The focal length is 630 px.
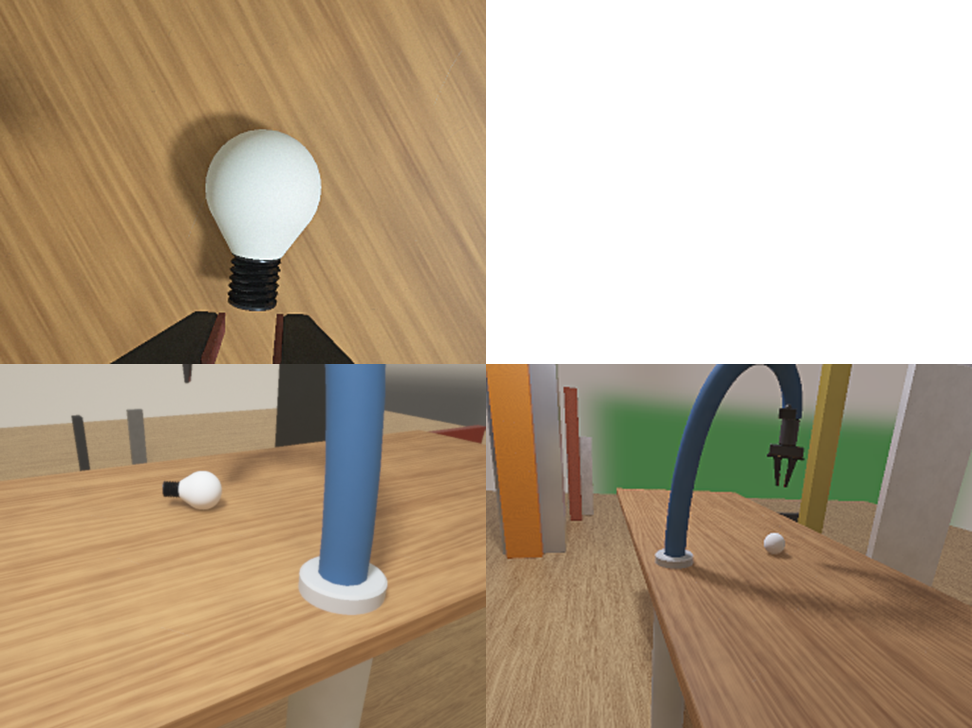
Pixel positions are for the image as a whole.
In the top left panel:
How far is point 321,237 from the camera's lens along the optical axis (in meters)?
0.35

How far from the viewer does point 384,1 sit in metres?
0.33

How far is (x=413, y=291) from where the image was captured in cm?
34.6

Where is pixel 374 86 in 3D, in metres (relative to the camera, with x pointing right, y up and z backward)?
(0.071, 0.052, -0.335)

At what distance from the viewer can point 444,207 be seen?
340 millimetres

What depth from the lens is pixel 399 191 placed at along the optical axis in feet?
1.12

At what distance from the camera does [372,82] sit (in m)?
0.34

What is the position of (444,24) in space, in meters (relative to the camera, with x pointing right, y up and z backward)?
(0.108, 0.084, -0.328)

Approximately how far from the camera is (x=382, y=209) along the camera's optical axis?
34.2 cm

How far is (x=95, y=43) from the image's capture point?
1.125ft

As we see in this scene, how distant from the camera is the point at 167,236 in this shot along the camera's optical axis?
0.35 m

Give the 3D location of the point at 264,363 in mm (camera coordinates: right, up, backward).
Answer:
(12, -100, -357)
